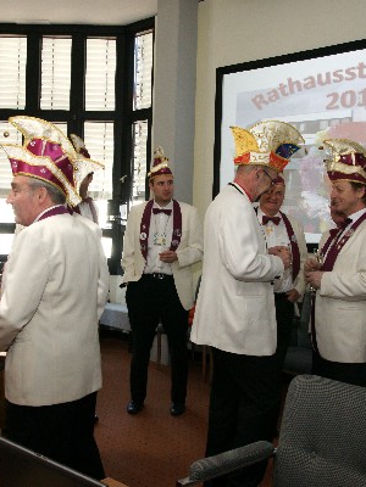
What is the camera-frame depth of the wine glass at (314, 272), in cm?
285.0
